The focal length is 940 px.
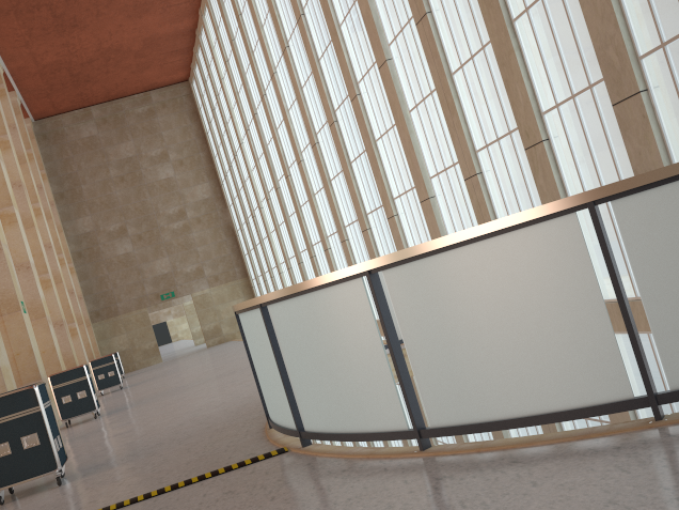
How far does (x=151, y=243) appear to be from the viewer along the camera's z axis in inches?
2412

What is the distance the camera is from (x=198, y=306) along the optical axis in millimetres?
61526

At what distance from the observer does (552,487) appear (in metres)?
6.15

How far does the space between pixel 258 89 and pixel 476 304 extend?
33.2 meters

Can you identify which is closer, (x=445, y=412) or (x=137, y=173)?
(x=445, y=412)

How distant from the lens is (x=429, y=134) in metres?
22.1

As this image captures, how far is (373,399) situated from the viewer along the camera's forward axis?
29.0ft

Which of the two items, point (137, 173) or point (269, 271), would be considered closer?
point (269, 271)

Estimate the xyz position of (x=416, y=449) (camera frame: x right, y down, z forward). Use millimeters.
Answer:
(692, 1745, 8506)

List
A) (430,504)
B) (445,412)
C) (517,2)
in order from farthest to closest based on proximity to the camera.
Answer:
(517,2)
(445,412)
(430,504)

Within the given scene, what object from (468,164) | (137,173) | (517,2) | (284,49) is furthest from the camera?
(137,173)

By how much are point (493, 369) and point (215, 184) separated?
183 ft

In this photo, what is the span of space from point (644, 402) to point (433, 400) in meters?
1.85

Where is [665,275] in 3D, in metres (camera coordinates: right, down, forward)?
(2.33, 0.15, 6.87)

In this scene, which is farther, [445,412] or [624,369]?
[445,412]

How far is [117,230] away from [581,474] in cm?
5704

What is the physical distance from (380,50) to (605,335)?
1709cm

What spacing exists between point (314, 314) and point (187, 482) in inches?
104

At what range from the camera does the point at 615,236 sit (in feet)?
50.2

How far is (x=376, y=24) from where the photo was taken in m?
23.1

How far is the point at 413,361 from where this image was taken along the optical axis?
828 cm

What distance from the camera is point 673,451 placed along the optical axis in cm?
615

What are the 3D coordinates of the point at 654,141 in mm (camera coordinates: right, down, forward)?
(4334, -1556, 13238)
